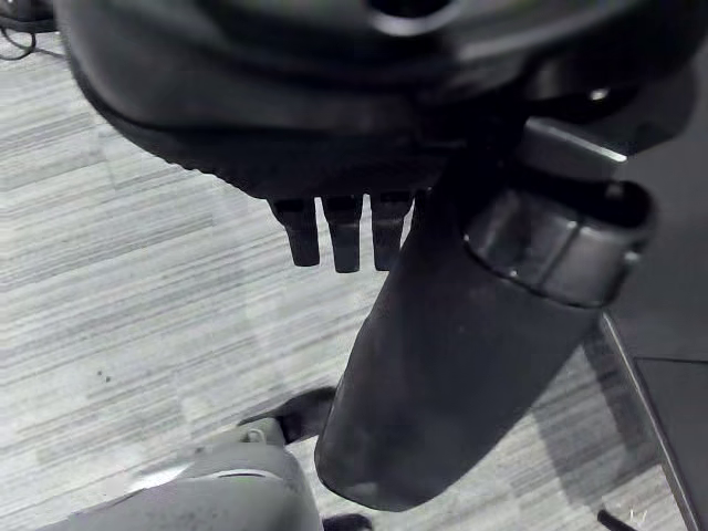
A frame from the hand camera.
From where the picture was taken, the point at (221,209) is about 61 centimeters away.
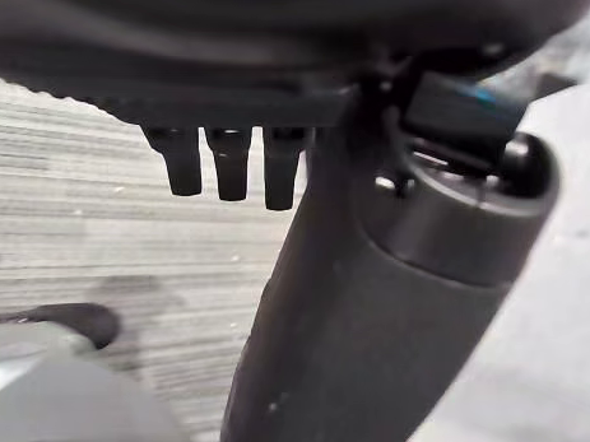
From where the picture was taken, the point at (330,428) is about 8 centimeters away.
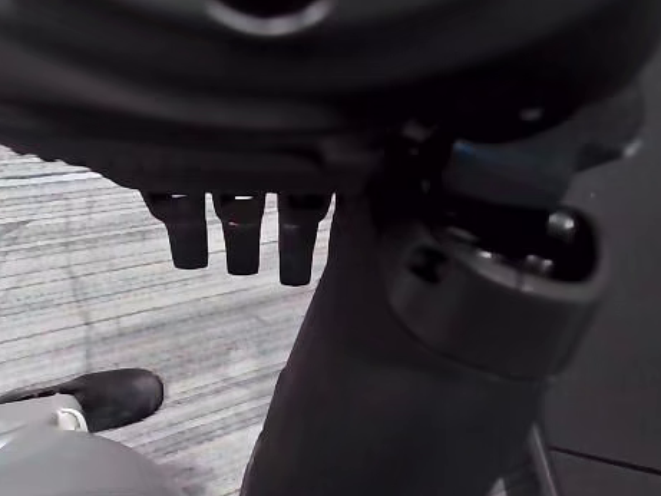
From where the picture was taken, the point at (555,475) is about 44 centimeters away.
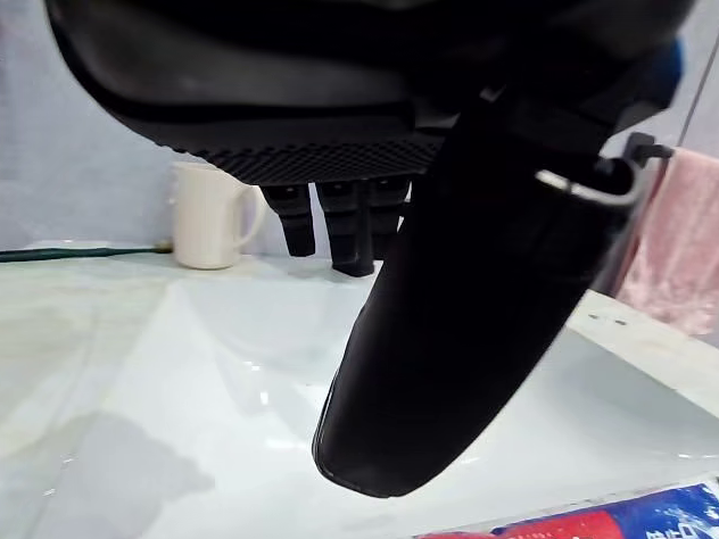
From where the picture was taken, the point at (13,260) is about 38 centimeters away.
